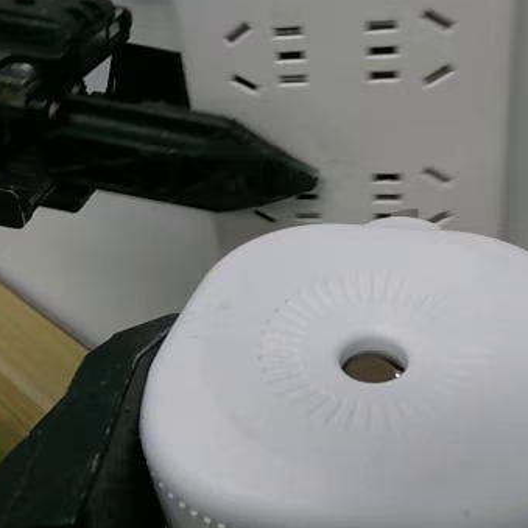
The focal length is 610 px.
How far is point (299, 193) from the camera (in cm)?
17.8
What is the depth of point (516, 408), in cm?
6.9
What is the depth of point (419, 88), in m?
0.162
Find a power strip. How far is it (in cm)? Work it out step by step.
Position in the image: (346, 19)
Edges: (187, 71), (508, 71)
Size in pixels = 508 − 187 = 321 px
Real size ≈ 8.6 cm
Depth = focal length × real size ÷ size in pixels = 610 × 8.6 ÷ 321 = 16.3 cm
